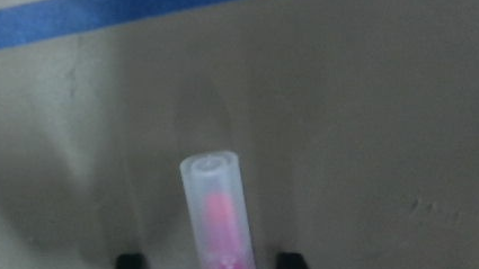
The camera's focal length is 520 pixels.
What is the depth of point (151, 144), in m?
0.140
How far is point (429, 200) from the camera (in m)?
0.147
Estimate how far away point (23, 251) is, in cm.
14.7
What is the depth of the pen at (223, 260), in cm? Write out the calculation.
Real size ≈ 1.4 cm
Edge pixels: (201, 265), (252, 256)
Size in the image = sqrt((252 - 201)^2 + (265 - 256)^2) = 52 px
Depth = focal length * real size / size in the image = 520 * 1.4 / 52 = 14.0 cm
